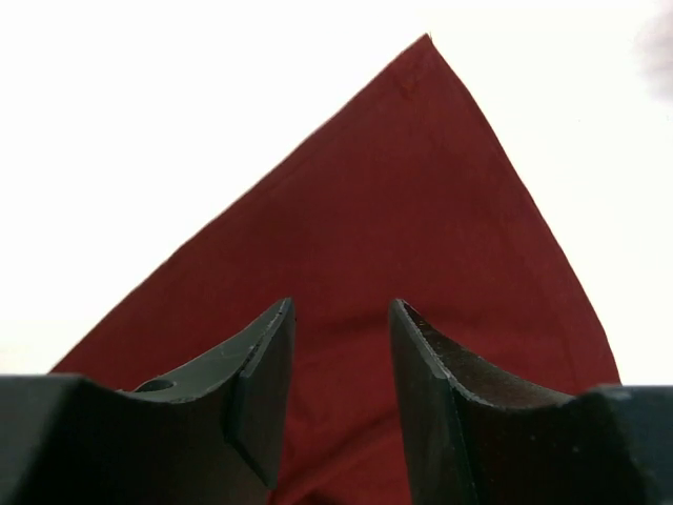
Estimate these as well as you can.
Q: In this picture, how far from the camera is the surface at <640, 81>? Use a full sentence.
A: From where the picture was taken, the surface at <640, 81> is about 19.7 centimeters away.
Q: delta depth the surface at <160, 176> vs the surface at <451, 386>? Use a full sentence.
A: Along the optical axis, the surface at <160, 176> is offset behind the surface at <451, 386> by 12.6 centimeters.
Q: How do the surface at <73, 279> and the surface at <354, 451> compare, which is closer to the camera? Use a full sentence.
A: Looking at the surface at <73, 279> and the surface at <354, 451>, the camera sits closer to the surface at <73, 279>.
